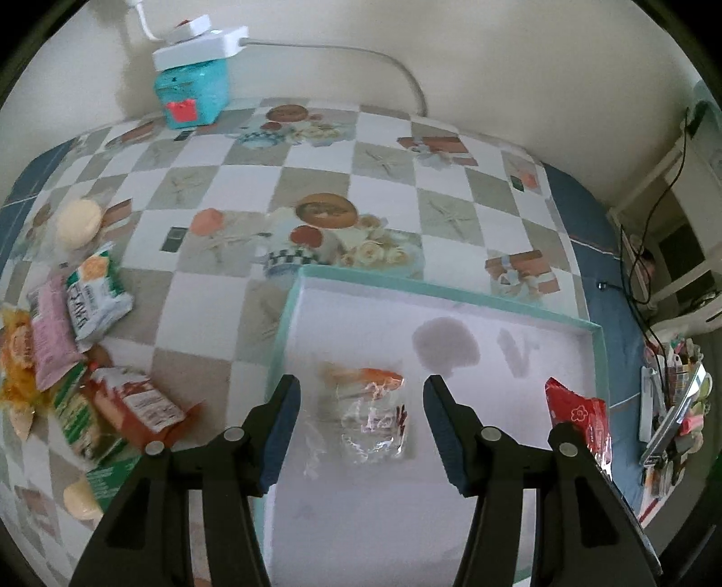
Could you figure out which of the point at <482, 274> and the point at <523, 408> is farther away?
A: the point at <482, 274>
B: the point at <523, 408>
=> A
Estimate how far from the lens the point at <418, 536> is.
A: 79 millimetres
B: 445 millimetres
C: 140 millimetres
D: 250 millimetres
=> C
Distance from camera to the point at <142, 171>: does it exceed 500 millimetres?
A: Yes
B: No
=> B
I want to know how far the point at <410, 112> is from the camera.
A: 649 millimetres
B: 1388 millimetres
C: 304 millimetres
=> C
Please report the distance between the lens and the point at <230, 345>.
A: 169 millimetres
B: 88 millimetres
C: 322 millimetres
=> A
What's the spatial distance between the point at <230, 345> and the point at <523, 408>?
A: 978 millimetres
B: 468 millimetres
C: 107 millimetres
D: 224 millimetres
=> D
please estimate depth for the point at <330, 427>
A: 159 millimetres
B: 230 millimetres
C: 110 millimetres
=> A
